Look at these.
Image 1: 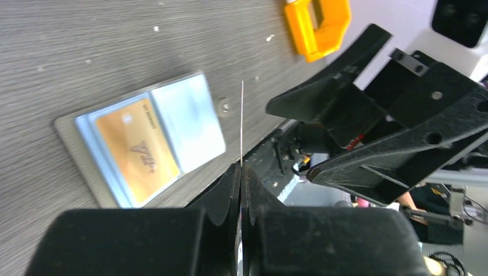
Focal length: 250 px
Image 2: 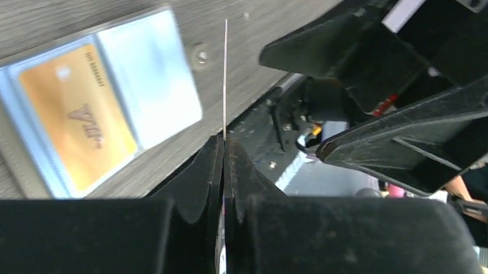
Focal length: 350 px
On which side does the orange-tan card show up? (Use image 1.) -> left
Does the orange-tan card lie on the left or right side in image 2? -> left
